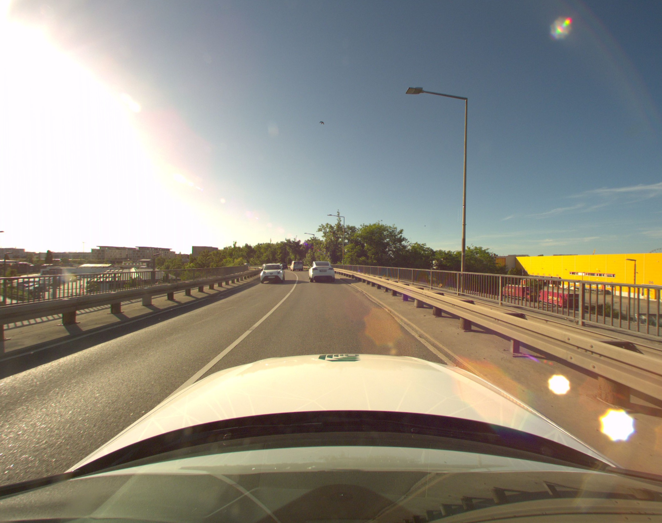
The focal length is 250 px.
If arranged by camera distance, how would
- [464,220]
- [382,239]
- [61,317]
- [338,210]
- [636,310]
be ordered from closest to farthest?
[636,310] < [61,317] < [464,220] < [382,239] < [338,210]

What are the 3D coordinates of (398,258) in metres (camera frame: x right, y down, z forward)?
(9.68, -0.32, 38.37)

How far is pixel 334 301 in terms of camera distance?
9453 mm

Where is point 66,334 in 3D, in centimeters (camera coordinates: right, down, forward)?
(-584, 159, 538)

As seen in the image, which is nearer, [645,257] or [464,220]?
[464,220]

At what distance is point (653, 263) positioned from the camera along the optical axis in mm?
72173

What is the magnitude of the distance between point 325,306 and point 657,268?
112000 mm

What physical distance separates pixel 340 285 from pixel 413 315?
980cm

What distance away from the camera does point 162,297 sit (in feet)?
34.5

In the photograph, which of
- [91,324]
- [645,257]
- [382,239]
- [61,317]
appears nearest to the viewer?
[91,324]

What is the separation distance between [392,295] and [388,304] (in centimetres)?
203

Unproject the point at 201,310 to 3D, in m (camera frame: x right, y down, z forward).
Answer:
(-4.47, 1.67, 8.24)

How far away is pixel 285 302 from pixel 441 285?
9.05 meters

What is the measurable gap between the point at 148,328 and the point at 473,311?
7339 millimetres

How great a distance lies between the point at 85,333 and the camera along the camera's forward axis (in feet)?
18.5

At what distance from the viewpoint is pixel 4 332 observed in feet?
15.8

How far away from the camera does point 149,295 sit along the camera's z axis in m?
8.42

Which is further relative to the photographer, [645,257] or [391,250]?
[645,257]

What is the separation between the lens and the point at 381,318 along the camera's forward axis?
659cm

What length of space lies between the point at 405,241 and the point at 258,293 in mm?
31862

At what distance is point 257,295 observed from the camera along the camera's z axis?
12.1 meters

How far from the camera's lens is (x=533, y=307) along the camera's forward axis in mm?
6698

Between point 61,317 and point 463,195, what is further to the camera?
point 463,195
